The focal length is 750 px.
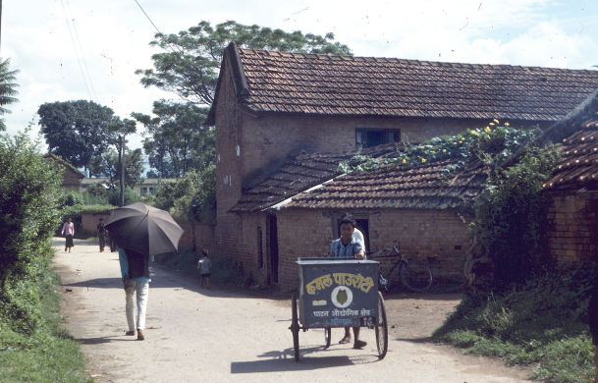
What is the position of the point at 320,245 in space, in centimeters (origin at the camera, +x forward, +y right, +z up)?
(1901, 55, -137)

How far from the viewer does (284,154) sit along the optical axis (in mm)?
24928

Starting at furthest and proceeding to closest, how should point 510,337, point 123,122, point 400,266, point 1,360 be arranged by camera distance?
point 123,122 → point 400,266 → point 510,337 → point 1,360

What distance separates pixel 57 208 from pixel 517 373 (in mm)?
8144

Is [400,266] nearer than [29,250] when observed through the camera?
No

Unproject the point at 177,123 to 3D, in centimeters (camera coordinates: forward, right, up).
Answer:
(4574, -744, 416)

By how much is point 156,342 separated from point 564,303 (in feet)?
19.5

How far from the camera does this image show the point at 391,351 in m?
10.1

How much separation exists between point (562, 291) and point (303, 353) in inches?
155

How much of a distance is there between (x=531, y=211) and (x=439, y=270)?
6.27 m

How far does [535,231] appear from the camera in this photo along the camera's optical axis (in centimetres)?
1206

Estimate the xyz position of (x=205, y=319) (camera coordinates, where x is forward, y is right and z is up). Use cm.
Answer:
(1379, -174, -238)

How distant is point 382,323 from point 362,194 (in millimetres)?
9748

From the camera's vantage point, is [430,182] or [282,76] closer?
[430,182]

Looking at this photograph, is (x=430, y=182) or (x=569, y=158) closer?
(x=569, y=158)

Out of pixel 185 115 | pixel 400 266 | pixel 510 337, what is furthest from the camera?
pixel 185 115

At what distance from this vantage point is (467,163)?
62.4ft

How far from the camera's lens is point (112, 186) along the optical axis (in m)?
79.7

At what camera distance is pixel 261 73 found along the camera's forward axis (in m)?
25.7

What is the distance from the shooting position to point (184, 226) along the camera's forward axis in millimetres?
34075

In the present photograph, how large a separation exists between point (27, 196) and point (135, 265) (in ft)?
6.18

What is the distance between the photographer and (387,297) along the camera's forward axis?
17493 millimetres

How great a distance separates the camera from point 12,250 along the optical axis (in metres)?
11.1
